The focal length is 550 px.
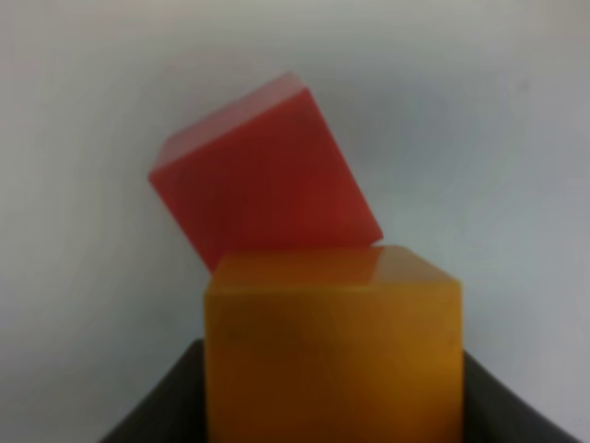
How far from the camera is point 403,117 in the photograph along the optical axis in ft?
0.541

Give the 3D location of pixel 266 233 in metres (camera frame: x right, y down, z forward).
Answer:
(-0.006, 0.002, 0.133)

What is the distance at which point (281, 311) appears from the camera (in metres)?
0.099

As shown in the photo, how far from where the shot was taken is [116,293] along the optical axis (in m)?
0.169

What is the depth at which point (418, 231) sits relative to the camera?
7.00 inches

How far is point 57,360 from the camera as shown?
0.173 meters

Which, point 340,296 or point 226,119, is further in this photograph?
point 226,119

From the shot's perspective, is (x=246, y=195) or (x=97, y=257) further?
(x=97, y=257)

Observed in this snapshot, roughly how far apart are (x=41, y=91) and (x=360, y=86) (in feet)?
0.284

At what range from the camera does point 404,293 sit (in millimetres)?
100

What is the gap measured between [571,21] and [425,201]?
0.066m

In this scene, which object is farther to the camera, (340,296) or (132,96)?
(132,96)

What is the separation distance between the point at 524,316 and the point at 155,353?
0.125m

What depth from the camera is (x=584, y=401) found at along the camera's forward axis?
96 mm

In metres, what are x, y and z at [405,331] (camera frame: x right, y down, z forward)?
(0.020, 0.019, 0.100)

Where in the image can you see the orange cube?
[332,351]

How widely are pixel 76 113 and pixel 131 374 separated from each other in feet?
0.271

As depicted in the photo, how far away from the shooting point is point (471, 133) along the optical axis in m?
0.170
